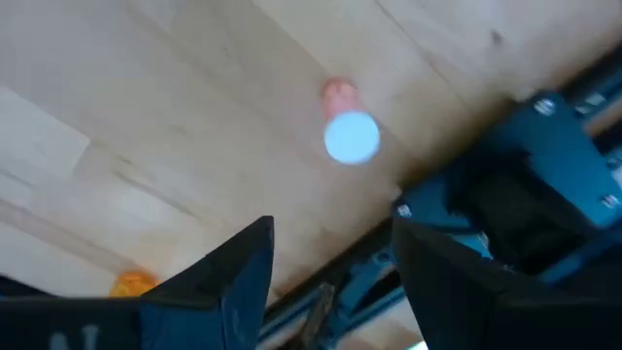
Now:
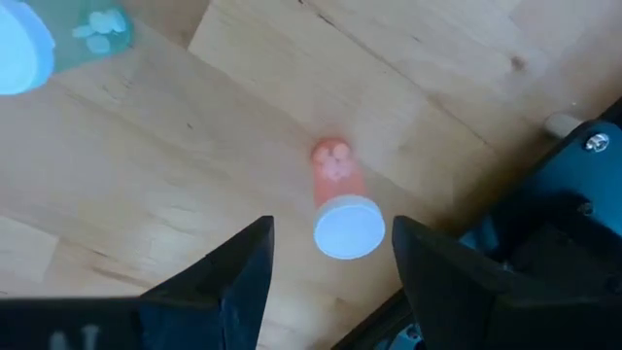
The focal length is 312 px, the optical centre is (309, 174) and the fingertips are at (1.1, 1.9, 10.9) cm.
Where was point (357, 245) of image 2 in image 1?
[356, 149]
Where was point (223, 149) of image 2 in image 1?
[247, 74]
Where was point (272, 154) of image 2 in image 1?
[289, 85]
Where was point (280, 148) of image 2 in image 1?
[297, 80]
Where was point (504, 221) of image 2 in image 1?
[466, 168]
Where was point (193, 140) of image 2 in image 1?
[224, 63]
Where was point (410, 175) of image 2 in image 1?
[398, 120]
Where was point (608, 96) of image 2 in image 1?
[562, 74]
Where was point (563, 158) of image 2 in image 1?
[519, 118]
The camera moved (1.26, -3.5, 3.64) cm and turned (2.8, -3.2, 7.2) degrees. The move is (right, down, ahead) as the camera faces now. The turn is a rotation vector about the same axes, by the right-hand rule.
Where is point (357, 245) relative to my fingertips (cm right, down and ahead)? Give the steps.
Match in image 1: (356, 149)
Lens distortion: small
Without the rotation = (356, 149) rotated by (-2.8, 3.2, -7.2) degrees = (371, 157)
Shift in y = 157 - 245 = -88 px
Pixels from centre = 157 - 174 = -17 px
Depth = (focal length × move down - pixels from centre × move ahead) / shift = (312 × (-3.5) - (-17) × 3.64) / (-88) = (-1092 - (-61.88)) / (-88) = -1030.12 / (-88) = 11.7 cm
Right of the camera = (x - centre x) × depth / focal length = (357 - 309) × 11.7 / 312 = 1.8 cm
Down from the camera = (y - centre y) × depth / focal length = (245 - 174) × 11.7 / 312 = 2.7 cm
From the fingertips = (right, down, depth) - fingertips = (1.8, 2.7, 11.7) - (1.1, 1.9, 10.9) = (0.7, 0.8, 0.8) cm
Would closing now pinch that exact spot? maybe
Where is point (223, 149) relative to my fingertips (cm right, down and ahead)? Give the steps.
Match in image 1: (247, 74)
Lens distortion: small
Without the rotation = (247, 74) rotated by (-2.8, 3.2, -7.2) degrees = (255, 99)
Shift in y = 99 - 149 = -50 px
Pixels from centre = 99 - 174 = -75 px
Depth = (focal length × move down - pixels from centre × move ahead) / shift = (312 × (-3.5) - (-75) × 3.64) / (-50) = (-1092 - (-273)) / (-50) = -819 / (-50) = 16.4 cm
Right of the camera = (x - centre x) × depth / focal length = (223 - 309) × 16.4 / 312 = -4.5 cm
Down from the camera = (y - centre y) × depth / focal length = (149 - 174) × 16.4 / 312 = -1.3 cm
From the fingertips = (right, down, depth) - fingertips = (-4.5, -1.3, 16.4) - (1.1, 1.9, 10.9) = (-5.6, -3.2, 5.5) cm
Would closing now pinch that exact spot? no
